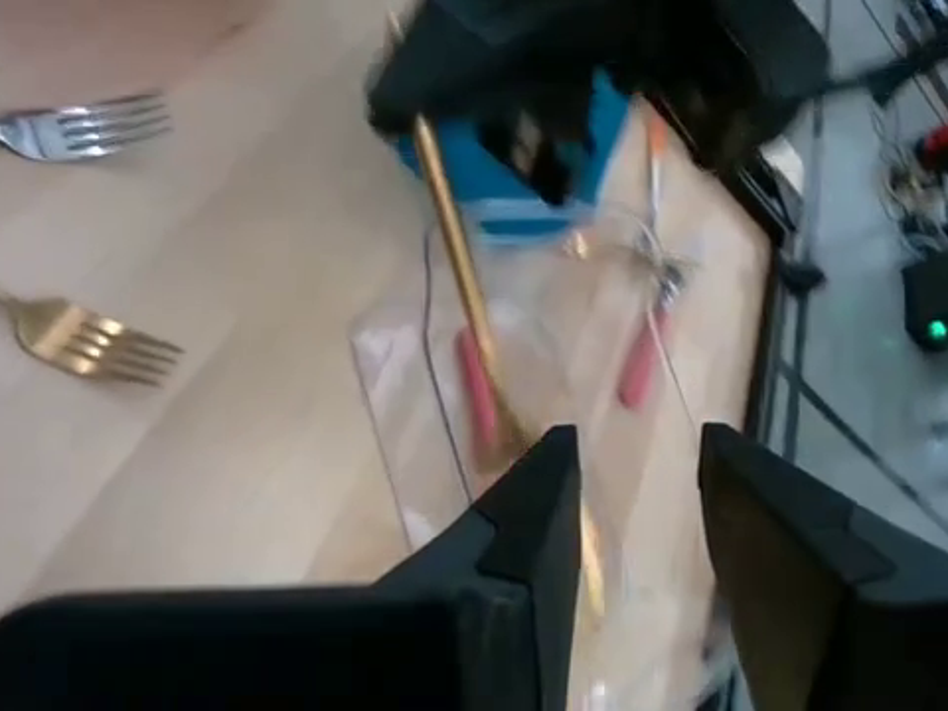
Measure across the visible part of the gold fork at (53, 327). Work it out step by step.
Actual span ≈ 2.6 cm
Opposite edges: (41, 357), (65, 301)
Apparent span = √((65 - 41)² + (357 - 301)²) = 61 px
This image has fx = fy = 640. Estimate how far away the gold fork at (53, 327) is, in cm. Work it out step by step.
Distance from the camera = focal length × actual span / apparent span = 640 × 2.6 / 61 = 27.3 cm
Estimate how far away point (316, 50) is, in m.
0.397
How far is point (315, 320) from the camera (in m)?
0.346
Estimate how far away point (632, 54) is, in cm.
22.6
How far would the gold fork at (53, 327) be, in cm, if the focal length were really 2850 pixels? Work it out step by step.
Distance from the camera = focal length × actual span / apparent span = 2850 × 2.6 / 61 = 121.5 cm
